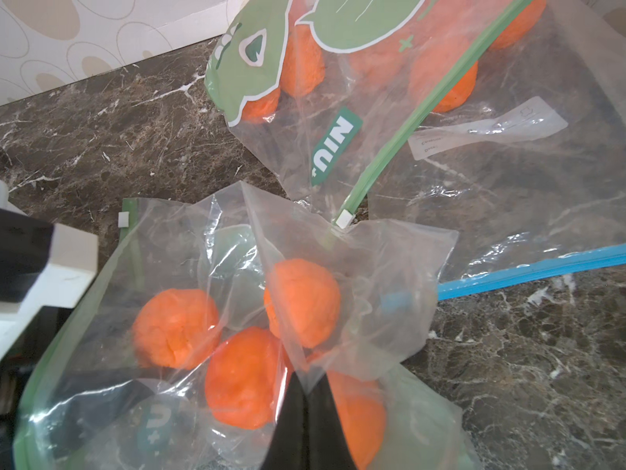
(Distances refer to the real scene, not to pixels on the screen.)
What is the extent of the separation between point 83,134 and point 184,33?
0.243 metres

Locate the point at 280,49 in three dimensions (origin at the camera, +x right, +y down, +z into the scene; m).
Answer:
(-0.034, -0.178, 0.269)

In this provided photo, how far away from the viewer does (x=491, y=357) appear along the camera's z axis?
8.85 inches

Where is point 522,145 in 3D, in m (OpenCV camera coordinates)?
(0.216, -0.087, 0.274)

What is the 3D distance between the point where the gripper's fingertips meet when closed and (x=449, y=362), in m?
0.187

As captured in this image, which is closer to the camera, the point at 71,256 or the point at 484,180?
the point at 71,256

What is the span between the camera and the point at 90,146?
421mm

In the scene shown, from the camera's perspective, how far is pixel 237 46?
301 mm

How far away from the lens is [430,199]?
0.276 m

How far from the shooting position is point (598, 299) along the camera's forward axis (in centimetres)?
22.3

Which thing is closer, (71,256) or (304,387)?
(304,387)

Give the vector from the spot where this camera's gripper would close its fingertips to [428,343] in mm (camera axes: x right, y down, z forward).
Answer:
(104, 40, 141)

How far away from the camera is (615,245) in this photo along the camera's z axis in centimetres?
23.0

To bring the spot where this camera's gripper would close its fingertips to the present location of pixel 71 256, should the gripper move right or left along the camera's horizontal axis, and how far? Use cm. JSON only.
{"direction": "left", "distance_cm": 11.7}

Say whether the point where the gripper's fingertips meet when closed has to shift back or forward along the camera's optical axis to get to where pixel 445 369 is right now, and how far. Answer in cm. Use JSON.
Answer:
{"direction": "forward", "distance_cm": 13.3}

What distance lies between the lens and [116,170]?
1.279ft

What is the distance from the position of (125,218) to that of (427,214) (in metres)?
0.379

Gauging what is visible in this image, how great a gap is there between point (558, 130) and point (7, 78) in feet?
2.994

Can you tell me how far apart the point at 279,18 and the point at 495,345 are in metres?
0.351

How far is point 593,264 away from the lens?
0.757 feet

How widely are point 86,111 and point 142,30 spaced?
16.9 centimetres

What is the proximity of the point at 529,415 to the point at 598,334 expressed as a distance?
84mm

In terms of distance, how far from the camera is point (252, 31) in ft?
0.964

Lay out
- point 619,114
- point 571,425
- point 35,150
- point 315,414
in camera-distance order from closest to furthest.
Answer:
point 315,414 < point 571,425 < point 619,114 < point 35,150

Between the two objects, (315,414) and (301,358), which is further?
(301,358)

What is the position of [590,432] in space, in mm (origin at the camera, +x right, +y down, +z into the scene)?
(206, 136, 199)

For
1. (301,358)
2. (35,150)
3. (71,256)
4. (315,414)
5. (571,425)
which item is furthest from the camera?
(35,150)
